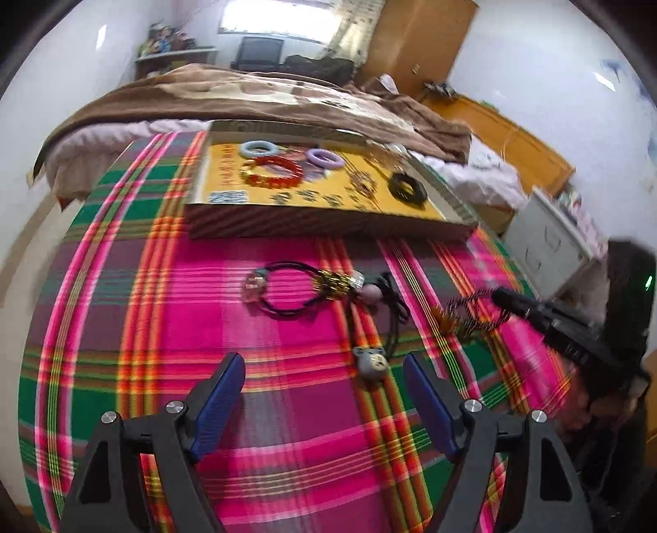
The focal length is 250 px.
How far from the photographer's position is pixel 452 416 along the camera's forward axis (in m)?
0.068

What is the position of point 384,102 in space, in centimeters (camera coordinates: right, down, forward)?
(40.5, -127.1, 136.3)

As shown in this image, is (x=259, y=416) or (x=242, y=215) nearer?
(x=259, y=416)

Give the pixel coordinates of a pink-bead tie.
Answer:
(372, 292)

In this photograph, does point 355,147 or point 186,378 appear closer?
point 186,378

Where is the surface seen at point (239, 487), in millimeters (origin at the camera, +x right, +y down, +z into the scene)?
(-43, 100, 91)

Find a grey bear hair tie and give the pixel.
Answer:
[372,361]

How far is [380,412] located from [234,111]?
715 mm

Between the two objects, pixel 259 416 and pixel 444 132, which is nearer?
pixel 259 416

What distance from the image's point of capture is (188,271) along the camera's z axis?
0.163 metres

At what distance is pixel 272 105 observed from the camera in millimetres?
647

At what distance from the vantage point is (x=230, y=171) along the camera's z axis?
25.2cm

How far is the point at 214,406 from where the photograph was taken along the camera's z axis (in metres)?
0.078

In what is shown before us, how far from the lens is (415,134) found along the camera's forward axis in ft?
3.142

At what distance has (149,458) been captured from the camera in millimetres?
83

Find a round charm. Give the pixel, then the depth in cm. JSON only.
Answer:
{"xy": [254, 286], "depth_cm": 15.7}

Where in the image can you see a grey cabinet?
(546, 242)

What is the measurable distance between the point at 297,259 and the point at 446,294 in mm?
143

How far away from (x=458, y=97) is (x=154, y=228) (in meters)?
2.258

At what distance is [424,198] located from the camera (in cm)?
30.9

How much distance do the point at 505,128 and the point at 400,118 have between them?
0.733 metres
